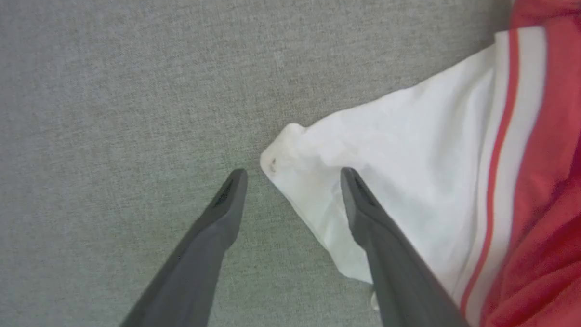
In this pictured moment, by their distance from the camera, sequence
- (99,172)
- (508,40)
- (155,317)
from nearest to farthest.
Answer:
(155,317)
(508,40)
(99,172)

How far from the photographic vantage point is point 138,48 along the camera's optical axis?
0.12m

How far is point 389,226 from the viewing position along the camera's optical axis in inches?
2.91

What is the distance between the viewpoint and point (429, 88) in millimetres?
110

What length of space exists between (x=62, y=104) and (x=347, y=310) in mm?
194

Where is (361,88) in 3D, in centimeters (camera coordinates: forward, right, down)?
(11.3, 3.4, -3.7)

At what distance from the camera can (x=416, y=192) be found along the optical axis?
0.11 m

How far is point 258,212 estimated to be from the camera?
0.12 meters

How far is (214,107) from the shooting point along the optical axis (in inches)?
4.58

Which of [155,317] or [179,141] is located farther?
[179,141]

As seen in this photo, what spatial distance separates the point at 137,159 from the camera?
0.12 m

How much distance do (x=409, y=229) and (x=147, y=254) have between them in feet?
0.46

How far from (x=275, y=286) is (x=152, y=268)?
0.07 meters

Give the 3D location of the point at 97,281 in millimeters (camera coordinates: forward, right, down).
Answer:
(131, -113, 69)

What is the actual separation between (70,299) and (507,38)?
27.0 cm

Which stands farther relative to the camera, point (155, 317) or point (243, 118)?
point (243, 118)

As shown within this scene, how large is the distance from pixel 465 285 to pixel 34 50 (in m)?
0.27

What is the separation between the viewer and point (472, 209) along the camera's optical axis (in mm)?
114

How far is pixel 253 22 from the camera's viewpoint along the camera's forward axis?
0.11 metres

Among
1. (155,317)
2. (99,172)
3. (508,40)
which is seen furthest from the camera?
(99,172)

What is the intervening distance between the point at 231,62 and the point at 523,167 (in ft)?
0.47

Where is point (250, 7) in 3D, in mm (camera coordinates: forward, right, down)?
(111, -19, -76)

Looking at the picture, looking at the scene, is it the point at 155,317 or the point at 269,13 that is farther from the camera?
the point at 269,13
